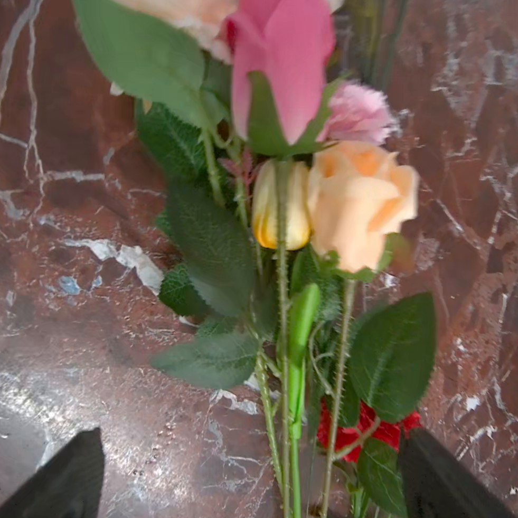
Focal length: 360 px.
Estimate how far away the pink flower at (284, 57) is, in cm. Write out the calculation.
Physical size ~ 3.6 cm
Edge pixels: (231, 51), (326, 62)
Size in the image = sqrt((326 - 231)**2 + (62 - 51)**2) = 96 px
Distance from the camera = focal length * physical size / size in the image = 360 * 3.6 / 96 = 13.5 cm
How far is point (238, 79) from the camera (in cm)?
13.8
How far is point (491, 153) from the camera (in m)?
0.30
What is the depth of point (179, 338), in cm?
21.0
